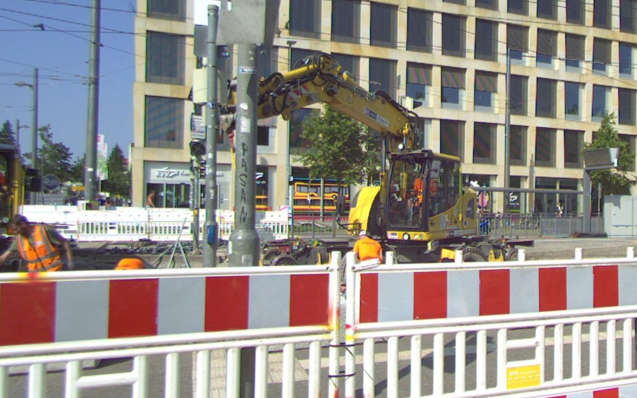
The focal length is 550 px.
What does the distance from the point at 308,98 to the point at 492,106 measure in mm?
33100

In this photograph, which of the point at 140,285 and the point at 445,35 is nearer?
the point at 445,35

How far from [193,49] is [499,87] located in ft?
122

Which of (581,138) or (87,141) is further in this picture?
(581,138)

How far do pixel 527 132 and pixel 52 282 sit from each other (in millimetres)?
38245

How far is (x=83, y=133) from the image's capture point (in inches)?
1023

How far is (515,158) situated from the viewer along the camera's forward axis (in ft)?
132

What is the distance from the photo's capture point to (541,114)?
133 ft

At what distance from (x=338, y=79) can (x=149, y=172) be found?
85.7ft

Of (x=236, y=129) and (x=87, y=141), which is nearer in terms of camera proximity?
(x=236, y=129)

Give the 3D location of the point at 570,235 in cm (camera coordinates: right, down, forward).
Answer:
(989, 138, 2033)

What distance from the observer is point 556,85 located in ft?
134

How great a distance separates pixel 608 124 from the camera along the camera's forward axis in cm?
3413

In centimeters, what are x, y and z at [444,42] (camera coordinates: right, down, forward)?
(70, -84, 298)

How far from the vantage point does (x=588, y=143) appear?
3575 centimetres

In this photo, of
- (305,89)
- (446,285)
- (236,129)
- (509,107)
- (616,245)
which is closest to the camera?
(236,129)

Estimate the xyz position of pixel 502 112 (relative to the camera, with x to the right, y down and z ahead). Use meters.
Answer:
(13.80, -6.30, 39.61)

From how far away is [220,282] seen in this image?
1360 centimetres

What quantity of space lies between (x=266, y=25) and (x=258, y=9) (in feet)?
0.80

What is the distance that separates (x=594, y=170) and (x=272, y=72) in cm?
3561

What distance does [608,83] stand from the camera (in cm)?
4184

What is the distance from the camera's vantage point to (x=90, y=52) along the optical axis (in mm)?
26168

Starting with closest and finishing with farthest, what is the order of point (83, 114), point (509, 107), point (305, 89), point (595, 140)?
point (305, 89) < point (83, 114) < point (595, 140) < point (509, 107)
